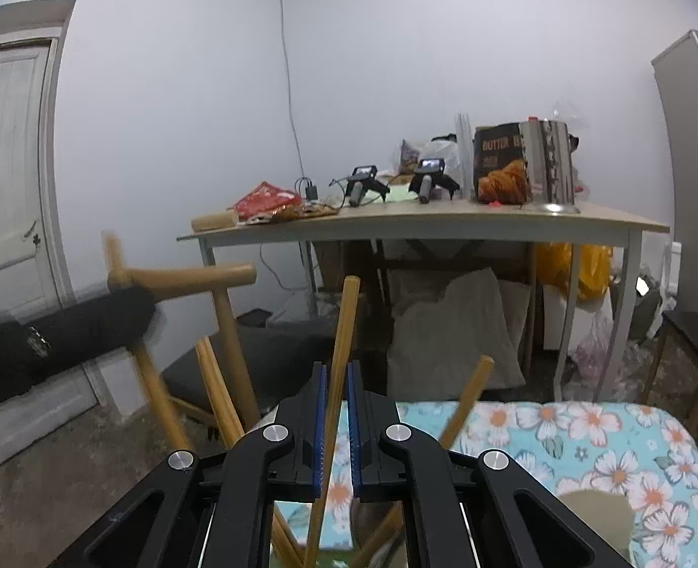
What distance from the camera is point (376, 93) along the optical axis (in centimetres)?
170.8

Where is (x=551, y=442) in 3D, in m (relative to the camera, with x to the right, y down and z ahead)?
(0.218, 0.165, 0.247)

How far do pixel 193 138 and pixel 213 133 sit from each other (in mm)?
138

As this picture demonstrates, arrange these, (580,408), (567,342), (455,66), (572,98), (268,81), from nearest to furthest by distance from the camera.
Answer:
(580,408), (567,342), (572,98), (455,66), (268,81)

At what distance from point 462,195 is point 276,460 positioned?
1066 millimetres

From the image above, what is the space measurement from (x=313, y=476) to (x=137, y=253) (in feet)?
4.812

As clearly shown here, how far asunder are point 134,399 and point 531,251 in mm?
1950

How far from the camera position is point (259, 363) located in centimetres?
70.2

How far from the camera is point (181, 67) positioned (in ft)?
3.939

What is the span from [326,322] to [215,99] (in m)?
1.471

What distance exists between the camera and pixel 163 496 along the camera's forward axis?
0.049 metres

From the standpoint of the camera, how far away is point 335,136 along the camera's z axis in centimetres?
193.4

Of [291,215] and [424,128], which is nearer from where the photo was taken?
[291,215]

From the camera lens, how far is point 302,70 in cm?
187.8

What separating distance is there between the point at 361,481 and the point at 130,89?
1.698 meters

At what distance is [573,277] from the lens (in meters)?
0.870

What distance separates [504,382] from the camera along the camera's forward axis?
3.461ft

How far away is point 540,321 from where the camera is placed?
123.9cm

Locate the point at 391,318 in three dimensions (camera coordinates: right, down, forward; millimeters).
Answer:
(149, 119, 1087)

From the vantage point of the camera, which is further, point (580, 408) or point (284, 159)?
point (284, 159)

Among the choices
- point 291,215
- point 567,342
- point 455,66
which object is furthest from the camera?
point 455,66

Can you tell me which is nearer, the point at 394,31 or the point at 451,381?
the point at 451,381

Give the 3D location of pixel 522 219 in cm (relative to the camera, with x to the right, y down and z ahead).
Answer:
(28.1, -10.7, 44.0)
